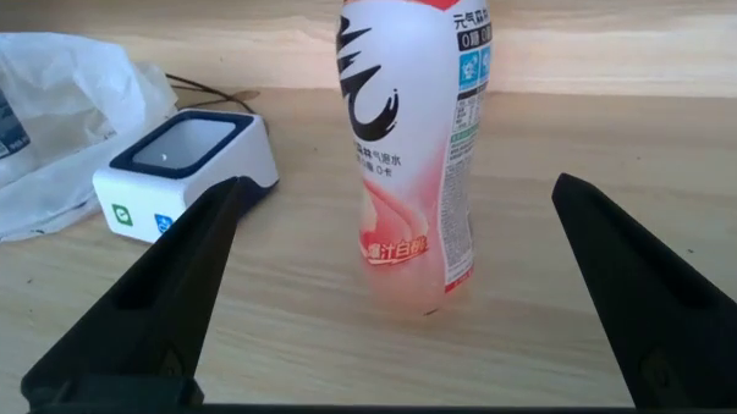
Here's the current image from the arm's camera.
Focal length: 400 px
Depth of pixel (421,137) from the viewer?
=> 7 in
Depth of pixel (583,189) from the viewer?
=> 4 in
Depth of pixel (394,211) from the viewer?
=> 8 in
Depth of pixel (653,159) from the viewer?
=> 15 in
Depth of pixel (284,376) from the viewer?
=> 9 in
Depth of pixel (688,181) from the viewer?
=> 13 in
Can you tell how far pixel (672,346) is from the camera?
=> 3 in
